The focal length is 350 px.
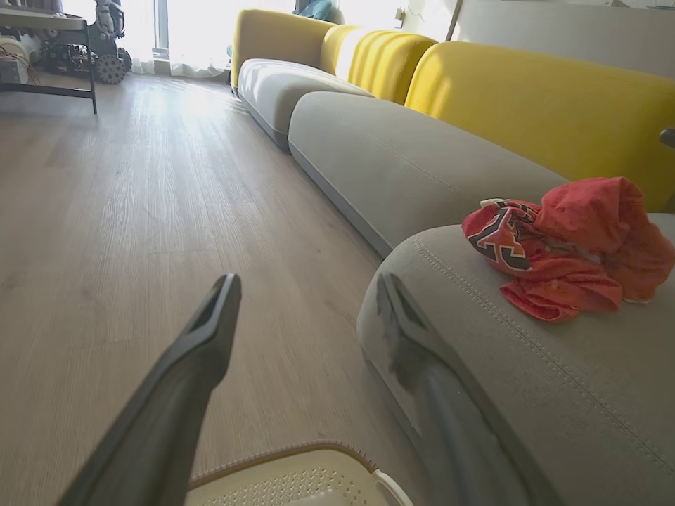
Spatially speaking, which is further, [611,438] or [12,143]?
[12,143]

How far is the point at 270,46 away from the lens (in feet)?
8.59

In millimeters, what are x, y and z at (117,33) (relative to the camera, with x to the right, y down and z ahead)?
(-1779, -1782, 2574)

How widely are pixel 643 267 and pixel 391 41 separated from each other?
1952 millimetres

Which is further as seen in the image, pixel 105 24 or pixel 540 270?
pixel 105 24

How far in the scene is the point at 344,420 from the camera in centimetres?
64.0

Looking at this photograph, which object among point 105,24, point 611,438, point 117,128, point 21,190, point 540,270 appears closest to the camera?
point 611,438

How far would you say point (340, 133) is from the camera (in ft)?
4.12

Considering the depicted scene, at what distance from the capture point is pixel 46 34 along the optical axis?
95.44 inches

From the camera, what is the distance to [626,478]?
31.5 centimetres

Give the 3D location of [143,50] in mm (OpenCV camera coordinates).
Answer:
(-1893, -1971, 3135)

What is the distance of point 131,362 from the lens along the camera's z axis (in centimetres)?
64.1

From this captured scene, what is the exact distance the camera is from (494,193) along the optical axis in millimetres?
840

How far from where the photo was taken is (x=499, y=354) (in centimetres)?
41.6

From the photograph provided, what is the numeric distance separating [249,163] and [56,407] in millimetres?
1316

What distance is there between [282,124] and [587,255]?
5.381 ft

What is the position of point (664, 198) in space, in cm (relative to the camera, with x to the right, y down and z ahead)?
(102.0, -17.0, 108.2)

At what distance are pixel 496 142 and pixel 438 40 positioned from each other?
3.734 feet

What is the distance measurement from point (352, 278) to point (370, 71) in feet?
5.28

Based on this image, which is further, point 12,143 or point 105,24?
point 105,24

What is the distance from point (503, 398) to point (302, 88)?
1708 mm

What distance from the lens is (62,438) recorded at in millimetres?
504

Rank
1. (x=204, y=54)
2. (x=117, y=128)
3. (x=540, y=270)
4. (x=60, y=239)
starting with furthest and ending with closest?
(x=204, y=54), (x=117, y=128), (x=60, y=239), (x=540, y=270)
